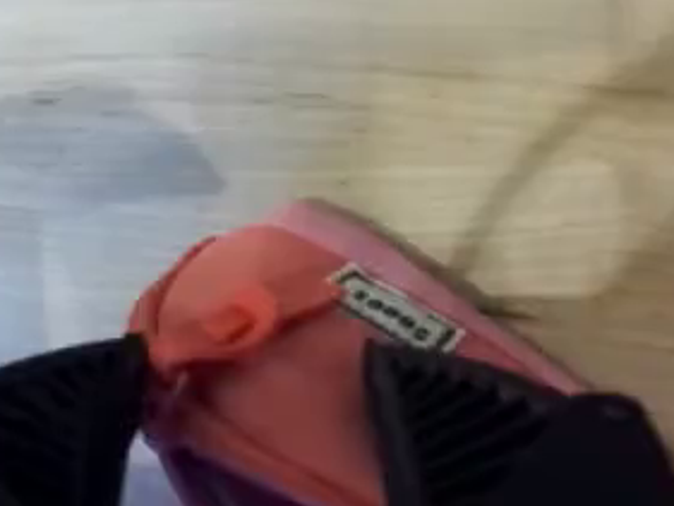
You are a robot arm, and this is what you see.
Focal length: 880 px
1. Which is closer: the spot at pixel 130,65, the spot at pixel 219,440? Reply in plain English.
Between the spot at pixel 219,440 and the spot at pixel 130,65, the nearer to the camera turns out to be the spot at pixel 219,440.
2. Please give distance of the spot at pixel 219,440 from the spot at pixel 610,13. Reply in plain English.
The distance from the spot at pixel 219,440 to the spot at pixel 610,13 is 15.7 centimetres.
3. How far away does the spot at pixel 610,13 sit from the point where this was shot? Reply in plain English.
The z-distance from the camera to the spot at pixel 610,13 is 25.1 centimetres.
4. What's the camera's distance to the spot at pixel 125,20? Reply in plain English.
In camera coordinates, the spot at pixel 125,20 has a depth of 30.4 centimetres.
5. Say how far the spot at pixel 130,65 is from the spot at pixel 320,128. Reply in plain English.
The segment joining the spot at pixel 130,65 and the spot at pixel 320,128 has a length of 7.5 centimetres.
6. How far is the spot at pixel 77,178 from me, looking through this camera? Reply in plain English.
In camera coordinates, the spot at pixel 77,178 has a depth of 31.4 centimetres.
